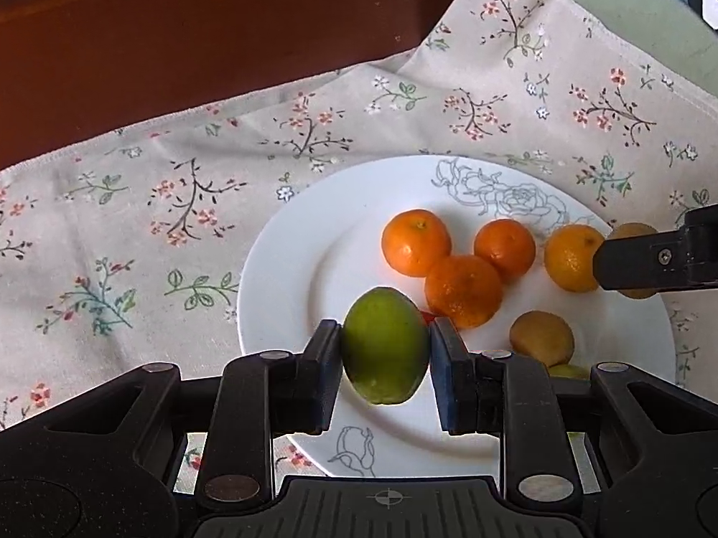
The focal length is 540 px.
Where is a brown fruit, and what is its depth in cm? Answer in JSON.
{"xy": [542, 337], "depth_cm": 21.0}
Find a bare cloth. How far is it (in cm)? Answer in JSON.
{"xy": [31, 224], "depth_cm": 24.4}
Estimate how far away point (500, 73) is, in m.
0.381
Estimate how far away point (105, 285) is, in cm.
23.1
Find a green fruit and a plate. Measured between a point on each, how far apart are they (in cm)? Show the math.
Green fruit: pixel (386, 346), depth ≈ 14.0 cm
Plate: pixel (318, 267), depth ≈ 24.9 cm
Difference in the image plane ≈ 3.4 cm
Depth difference = 24.9 − 14.0 = 10.9 cm
Straight-line distance = √(difference in the image plane² + depth difference²) = √(3.4² + 10.9²) = 11.4 cm
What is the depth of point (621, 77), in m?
0.300
